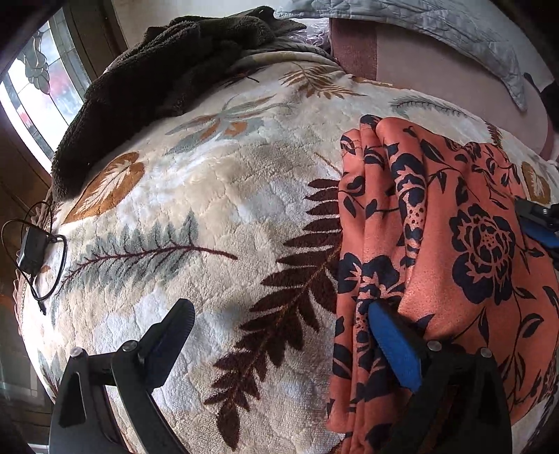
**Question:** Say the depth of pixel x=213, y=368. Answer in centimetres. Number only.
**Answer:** 10.9

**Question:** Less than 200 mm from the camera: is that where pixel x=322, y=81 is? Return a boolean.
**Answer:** False

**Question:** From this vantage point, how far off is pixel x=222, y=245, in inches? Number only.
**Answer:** 5.8

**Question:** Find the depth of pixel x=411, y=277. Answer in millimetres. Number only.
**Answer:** 87

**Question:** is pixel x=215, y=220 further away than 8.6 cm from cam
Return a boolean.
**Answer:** True

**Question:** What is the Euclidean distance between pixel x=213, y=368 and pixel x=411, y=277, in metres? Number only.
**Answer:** 0.121

